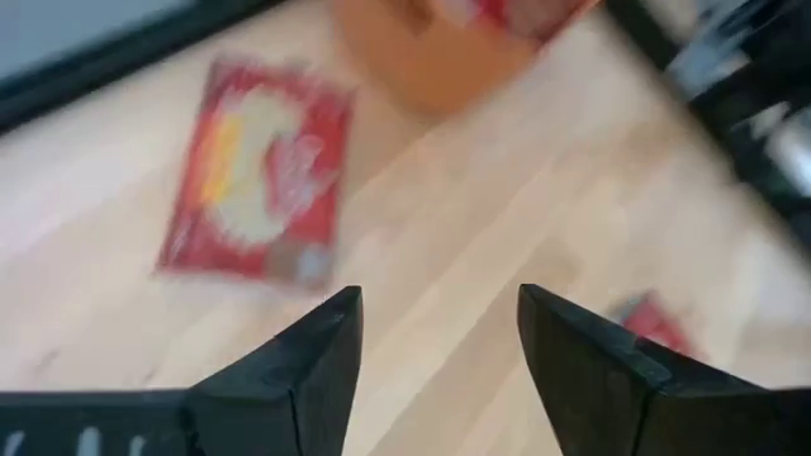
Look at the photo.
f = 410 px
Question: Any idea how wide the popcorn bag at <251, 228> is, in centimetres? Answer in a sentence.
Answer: Side to side, the width of the popcorn bag at <251, 228> is about 10.0 centimetres.

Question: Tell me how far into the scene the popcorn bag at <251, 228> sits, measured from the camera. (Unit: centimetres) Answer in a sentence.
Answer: The distance between the lens and the popcorn bag at <251, 228> is 27.1 centimetres.

